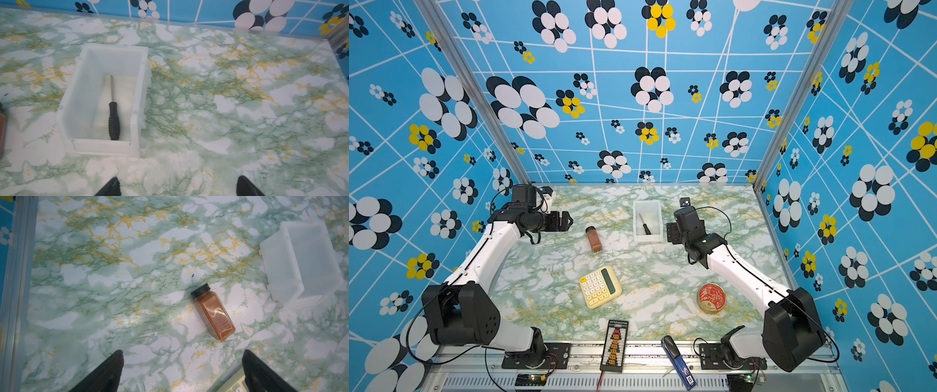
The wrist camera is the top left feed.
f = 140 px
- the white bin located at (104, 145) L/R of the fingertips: left
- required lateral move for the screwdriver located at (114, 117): left
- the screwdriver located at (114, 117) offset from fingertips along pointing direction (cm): 17.1
